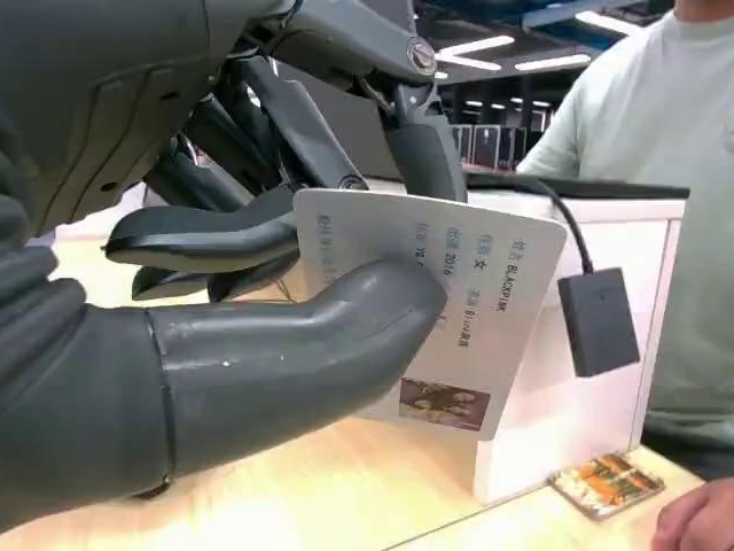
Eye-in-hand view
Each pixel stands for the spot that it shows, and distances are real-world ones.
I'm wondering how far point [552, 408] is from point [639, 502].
0.108 m
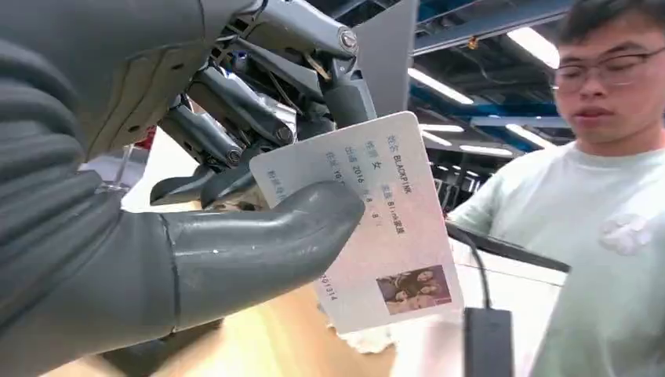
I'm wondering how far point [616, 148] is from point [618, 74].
0.137 m
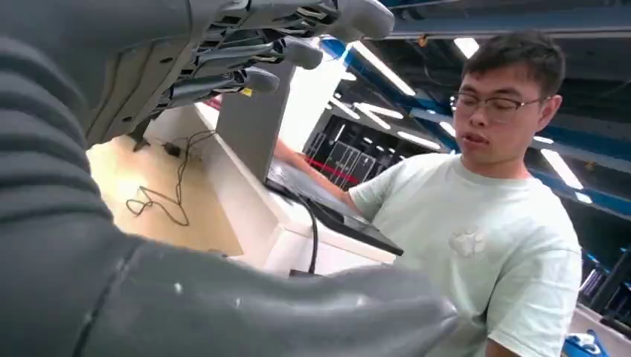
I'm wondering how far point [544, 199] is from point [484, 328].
0.263 m
